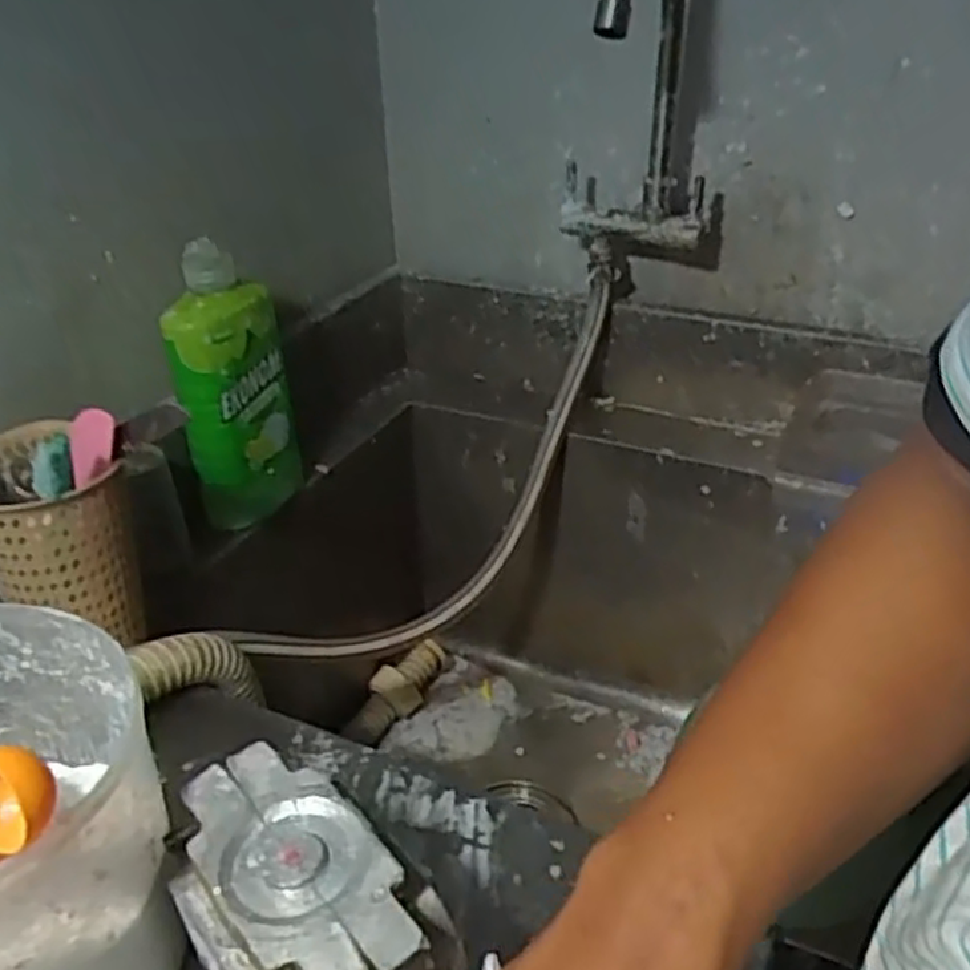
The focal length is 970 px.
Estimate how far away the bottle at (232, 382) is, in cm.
73.9
